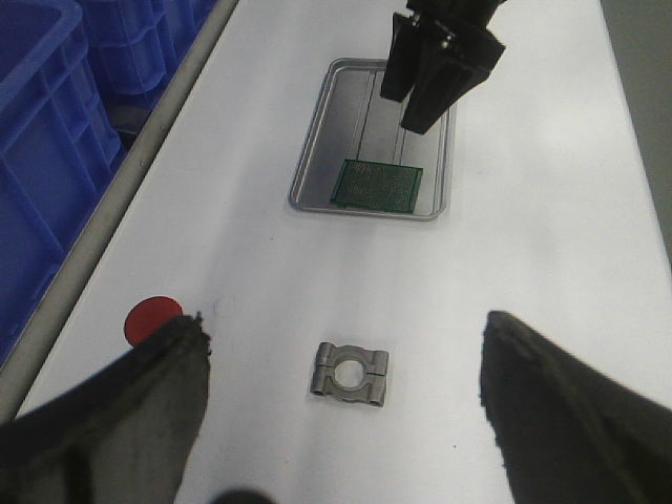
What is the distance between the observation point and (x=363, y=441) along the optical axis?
1.166 feet

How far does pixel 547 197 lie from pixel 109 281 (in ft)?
1.31

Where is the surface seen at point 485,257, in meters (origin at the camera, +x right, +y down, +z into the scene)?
(0.127, 0.025, 0.439)

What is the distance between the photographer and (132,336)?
1.101 ft

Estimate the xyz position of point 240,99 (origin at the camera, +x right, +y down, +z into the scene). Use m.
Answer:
(-0.112, -0.151, 0.600)

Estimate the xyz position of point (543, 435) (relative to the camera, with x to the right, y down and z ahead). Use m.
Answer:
(0.034, 0.034, 0.087)

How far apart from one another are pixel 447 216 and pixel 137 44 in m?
0.35

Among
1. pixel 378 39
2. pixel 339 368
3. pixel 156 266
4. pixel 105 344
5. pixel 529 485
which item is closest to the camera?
pixel 529 485

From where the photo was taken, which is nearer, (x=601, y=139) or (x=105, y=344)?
(x=105, y=344)

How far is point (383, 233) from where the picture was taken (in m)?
0.46

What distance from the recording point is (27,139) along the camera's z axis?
368 millimetres

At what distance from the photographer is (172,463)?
0.10m

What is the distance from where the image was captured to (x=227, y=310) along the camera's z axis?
1.406 ft

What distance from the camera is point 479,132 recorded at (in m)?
0.53

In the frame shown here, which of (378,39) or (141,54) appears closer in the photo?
(141,54)

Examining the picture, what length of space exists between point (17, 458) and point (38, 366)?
1.344ft

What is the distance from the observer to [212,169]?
532 millimetres

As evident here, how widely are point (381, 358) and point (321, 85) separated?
34.3 centimetres

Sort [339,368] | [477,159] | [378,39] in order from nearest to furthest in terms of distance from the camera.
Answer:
[339,368] → [477,159] → [378,39]

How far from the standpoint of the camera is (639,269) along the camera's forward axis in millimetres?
420

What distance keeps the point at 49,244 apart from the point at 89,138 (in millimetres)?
97

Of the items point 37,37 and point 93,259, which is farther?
point 93,259

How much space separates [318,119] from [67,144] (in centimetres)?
24.8
